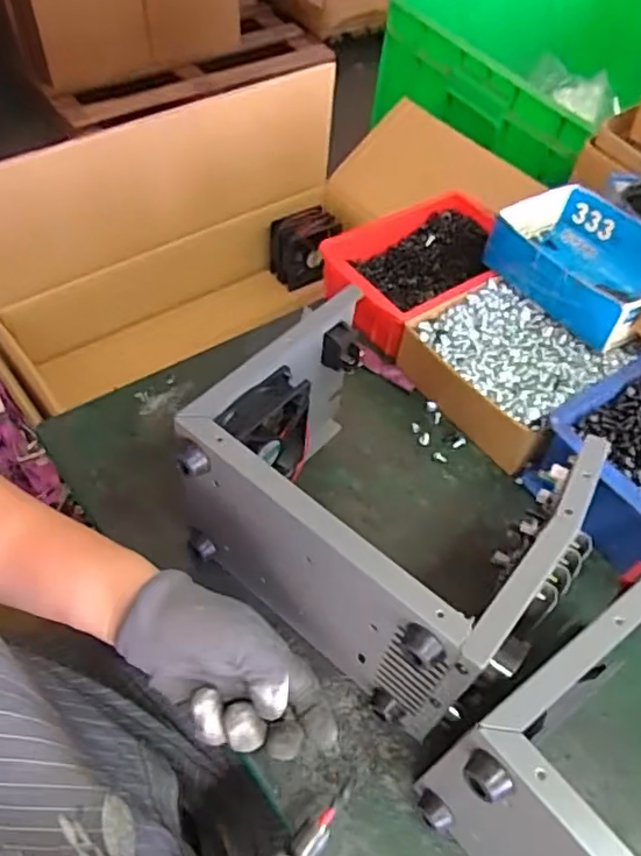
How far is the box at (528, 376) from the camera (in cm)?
60.3
